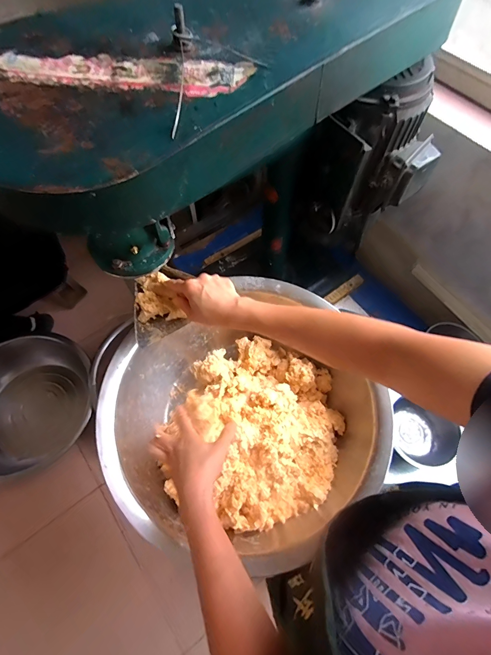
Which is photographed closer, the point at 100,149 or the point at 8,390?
the point at 100,149

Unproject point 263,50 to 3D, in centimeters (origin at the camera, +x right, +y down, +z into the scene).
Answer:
(2.1, -32.9, 38.3)

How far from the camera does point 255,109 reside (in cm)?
35.8

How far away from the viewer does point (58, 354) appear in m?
1.257

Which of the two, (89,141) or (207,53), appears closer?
(89,141)

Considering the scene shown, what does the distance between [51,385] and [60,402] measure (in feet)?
0.255

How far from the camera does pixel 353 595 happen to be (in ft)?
0.822

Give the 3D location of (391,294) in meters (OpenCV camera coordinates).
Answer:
(0.464, -0.106, 1.023)

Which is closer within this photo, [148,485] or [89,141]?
[89,141]

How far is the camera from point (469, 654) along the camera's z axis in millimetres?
169

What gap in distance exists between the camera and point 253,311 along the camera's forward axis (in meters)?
0.436

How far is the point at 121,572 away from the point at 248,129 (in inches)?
70.95

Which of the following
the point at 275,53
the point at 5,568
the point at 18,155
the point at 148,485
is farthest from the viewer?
the point at 5,568

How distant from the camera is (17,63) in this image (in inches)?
14.06

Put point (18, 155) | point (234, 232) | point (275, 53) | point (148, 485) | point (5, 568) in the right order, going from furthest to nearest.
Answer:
point (5, 568)
point (234, 232)
point (148, 485)
point (275, 53)
point (18, 155)

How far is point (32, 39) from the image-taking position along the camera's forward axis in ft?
1.231

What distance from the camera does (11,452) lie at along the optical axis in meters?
1.243

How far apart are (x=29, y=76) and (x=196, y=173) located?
21.1cm

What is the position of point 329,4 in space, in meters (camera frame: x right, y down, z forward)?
(0.111, -0.430, 0.429)

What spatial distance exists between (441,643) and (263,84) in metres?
0.494

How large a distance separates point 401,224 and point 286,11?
607 mm

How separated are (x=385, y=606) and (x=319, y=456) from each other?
1.152ft

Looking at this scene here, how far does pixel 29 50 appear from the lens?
1.203ft
